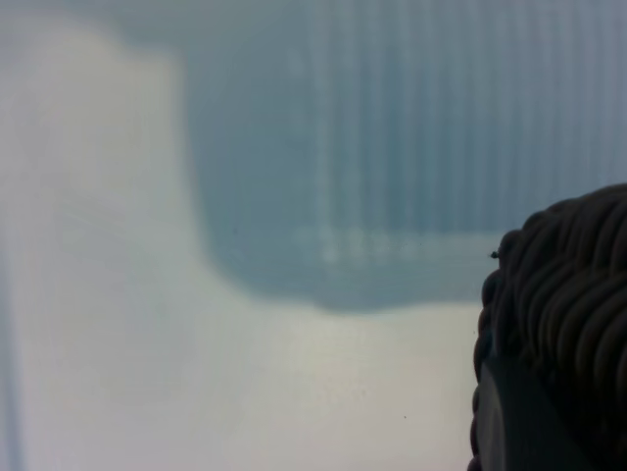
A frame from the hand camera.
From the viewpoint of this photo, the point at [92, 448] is 0.245 m away.
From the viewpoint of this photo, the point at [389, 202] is 0.238 m away.
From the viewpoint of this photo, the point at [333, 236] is 0.238 m away.
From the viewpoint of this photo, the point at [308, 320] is 0.246 m away.
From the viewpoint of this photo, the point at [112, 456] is 0.247 m away.
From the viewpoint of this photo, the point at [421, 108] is 0.227 m away.
